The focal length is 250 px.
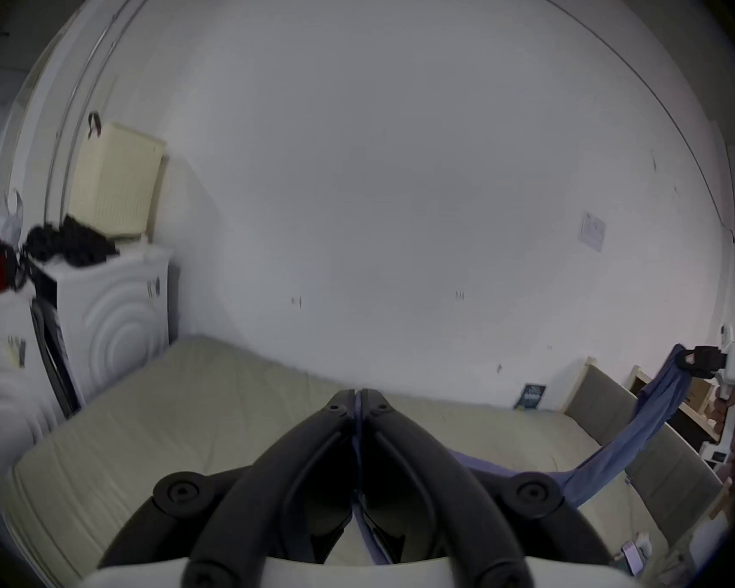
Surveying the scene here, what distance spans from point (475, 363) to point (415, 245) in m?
0.61

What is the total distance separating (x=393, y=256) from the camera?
953 millimetres

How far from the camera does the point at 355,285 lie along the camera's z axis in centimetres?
98.0

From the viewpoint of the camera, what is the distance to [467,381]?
3.494 feet

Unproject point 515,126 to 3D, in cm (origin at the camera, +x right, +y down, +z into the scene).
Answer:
(67.3, -74.2, 80.7)

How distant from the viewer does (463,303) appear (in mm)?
990

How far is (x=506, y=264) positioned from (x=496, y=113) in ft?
2.25

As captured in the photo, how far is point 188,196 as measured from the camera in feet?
2.96

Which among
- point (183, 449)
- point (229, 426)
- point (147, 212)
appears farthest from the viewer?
point (147, 212)

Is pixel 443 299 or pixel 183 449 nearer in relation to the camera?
pixel 183 449

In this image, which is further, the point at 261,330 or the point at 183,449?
the point at 261,330

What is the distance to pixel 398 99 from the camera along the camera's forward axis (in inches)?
31.52

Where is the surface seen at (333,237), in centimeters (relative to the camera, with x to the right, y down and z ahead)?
(-13.1, -22.2, 94.0)

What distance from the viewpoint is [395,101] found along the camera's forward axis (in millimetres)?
804

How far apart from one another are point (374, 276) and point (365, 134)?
577 mm

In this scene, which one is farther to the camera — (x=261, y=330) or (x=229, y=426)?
(x=261, y=330)

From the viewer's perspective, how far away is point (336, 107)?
0.81 metres

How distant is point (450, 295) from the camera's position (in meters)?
0.98

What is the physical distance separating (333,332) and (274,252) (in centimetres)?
41.9

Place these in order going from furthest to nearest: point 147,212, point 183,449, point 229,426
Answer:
point 147,212
point 229,426
point 183,449

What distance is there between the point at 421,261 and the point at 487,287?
31.7cm

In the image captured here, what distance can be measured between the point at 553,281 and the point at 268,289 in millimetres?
1306

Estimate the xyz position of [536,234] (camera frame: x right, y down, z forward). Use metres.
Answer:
(0.757, -0.259, 0.917)
